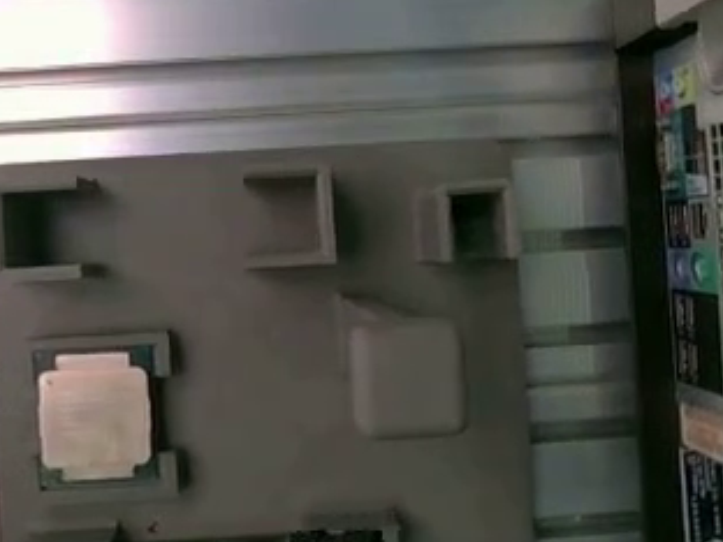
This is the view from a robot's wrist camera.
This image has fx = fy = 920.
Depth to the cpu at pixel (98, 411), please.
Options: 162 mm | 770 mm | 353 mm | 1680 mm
353 mm
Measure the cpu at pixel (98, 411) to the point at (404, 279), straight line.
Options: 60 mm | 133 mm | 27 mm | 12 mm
133 mm
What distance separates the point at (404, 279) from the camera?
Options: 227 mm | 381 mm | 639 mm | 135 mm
381 mm
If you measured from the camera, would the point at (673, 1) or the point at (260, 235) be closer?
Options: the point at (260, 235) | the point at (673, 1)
the point at (673, 1)
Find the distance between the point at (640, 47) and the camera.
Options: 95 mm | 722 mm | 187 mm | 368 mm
368 mm
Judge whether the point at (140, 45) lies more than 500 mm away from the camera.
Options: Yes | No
No
